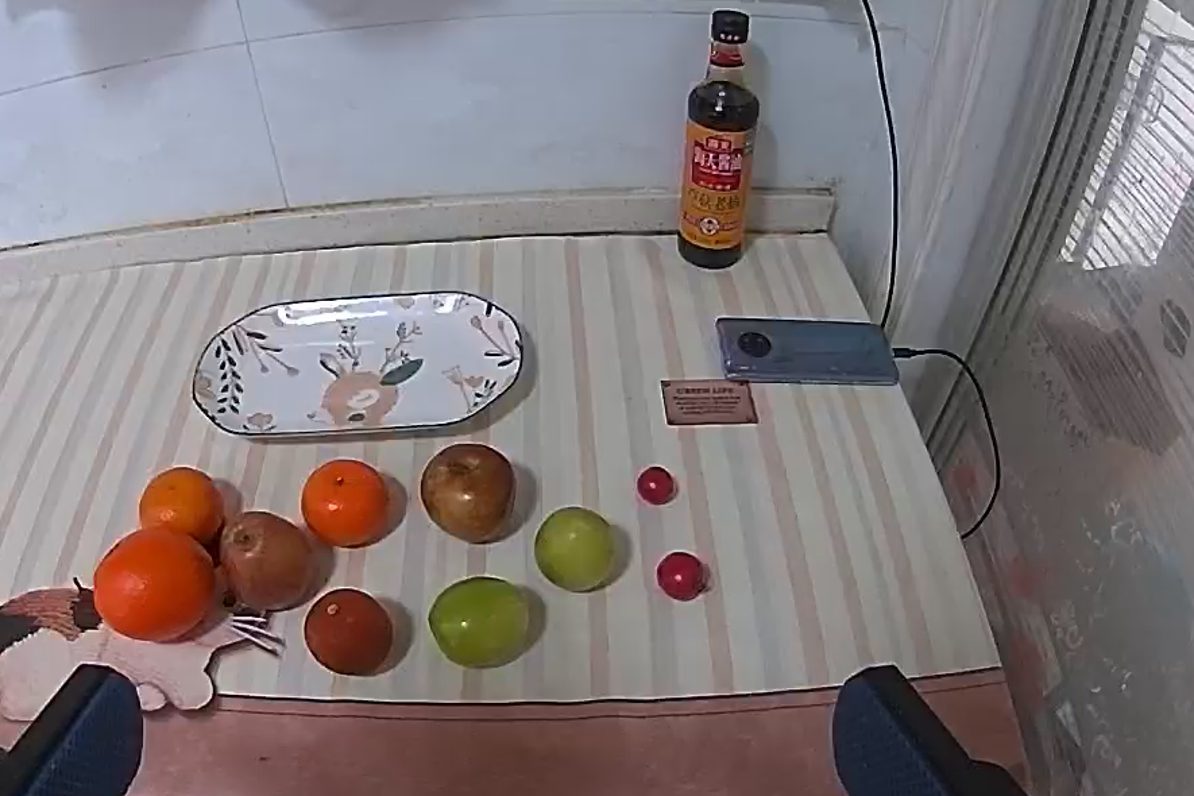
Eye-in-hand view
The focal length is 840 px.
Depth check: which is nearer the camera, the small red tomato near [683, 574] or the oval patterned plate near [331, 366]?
The small red tomato
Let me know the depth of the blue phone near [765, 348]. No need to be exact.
~681 mm
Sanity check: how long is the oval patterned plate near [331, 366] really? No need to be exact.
~280 mm
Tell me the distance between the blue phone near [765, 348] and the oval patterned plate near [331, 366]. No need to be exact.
~370 mm
